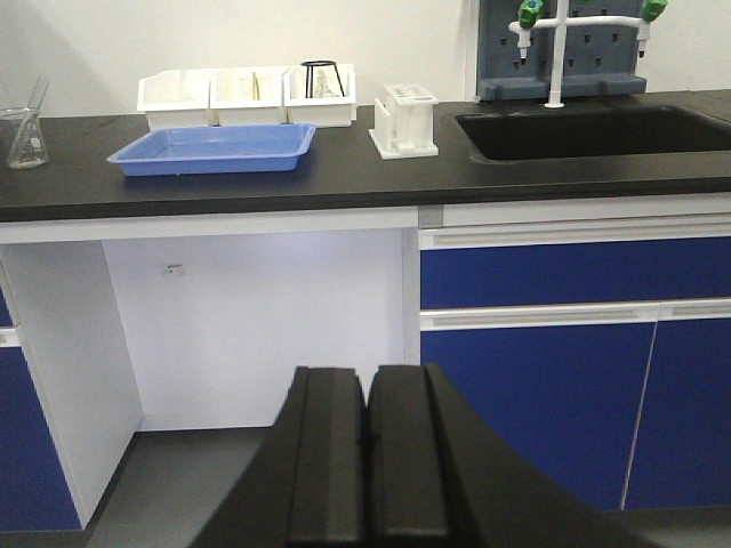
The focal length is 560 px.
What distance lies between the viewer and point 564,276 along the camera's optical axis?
2.978 ft

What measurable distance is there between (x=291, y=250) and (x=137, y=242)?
338 millimetres

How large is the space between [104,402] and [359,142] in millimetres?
790

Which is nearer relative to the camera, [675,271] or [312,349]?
[675,271]

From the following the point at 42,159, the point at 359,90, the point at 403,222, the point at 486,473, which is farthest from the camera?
the point at 359,90

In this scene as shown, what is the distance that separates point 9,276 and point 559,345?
0.910 meters

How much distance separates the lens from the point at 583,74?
1.447m

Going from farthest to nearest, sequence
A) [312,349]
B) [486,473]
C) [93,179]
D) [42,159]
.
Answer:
[312,349], [42,159], [93,179], [486,473]

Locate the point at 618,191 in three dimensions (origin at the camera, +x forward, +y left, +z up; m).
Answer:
(0.827, -0.364, 0.105)

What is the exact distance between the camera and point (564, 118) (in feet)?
4.293

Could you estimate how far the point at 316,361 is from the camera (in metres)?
1.402

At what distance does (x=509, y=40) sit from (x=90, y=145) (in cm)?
100.7

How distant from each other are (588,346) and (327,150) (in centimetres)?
58.0

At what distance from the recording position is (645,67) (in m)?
1.478

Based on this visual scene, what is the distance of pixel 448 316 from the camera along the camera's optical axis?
0.933 m

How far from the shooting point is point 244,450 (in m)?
1.402

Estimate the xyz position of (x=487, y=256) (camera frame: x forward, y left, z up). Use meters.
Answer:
(0.891, -0.188, 0.010)

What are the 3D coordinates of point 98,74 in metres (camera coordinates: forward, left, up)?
(1.460, 0.693, 0.486)

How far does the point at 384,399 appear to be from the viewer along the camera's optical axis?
103 mm

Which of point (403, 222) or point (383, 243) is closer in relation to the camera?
point (403, 222)

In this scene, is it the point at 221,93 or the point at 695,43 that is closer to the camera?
the point at 221,93

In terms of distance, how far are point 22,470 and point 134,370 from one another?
1.181 ft

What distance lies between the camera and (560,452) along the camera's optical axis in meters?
1.053
